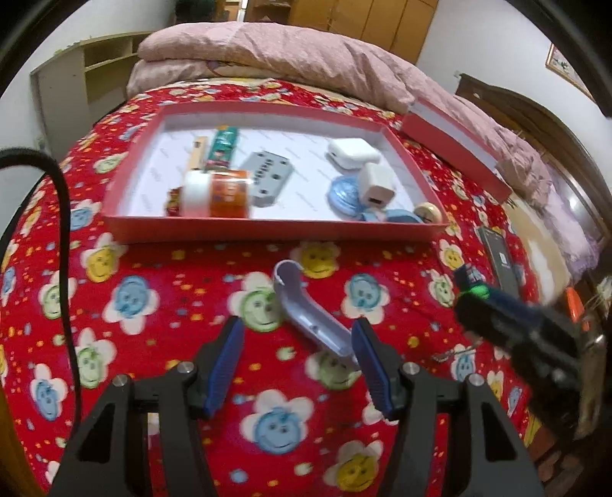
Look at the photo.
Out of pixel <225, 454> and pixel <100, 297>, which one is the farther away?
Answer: pixel <100, 297>
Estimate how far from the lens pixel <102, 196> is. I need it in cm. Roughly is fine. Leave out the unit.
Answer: 15
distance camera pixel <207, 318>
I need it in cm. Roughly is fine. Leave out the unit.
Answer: 13
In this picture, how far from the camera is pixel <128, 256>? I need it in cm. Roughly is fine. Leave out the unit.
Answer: 13
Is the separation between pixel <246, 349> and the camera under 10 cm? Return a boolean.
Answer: false
